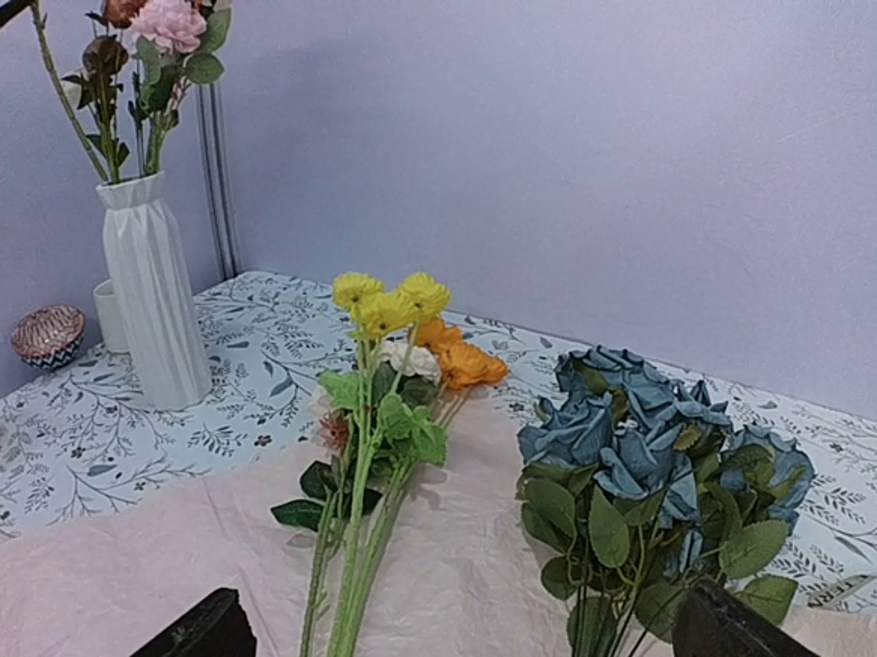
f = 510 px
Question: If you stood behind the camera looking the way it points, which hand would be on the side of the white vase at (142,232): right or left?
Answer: left

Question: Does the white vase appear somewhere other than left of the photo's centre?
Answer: no

